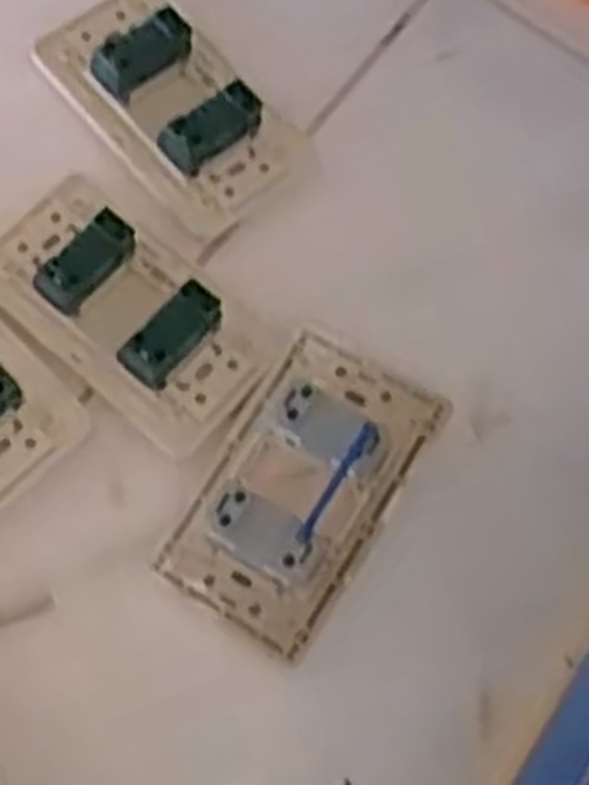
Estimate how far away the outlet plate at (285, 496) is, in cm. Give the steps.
Edge pixels: (375, 363), (219, 616)
Actual span ~ 11.4 cm
Span in the image = sqrt((375 - 219)**2 + (616 - 363)**2) = 297 px
Focal length ~ 1180 px
Distance = focal length * actual span / span in the image = 1180 * 11.4 / 297 = 45.3 cm
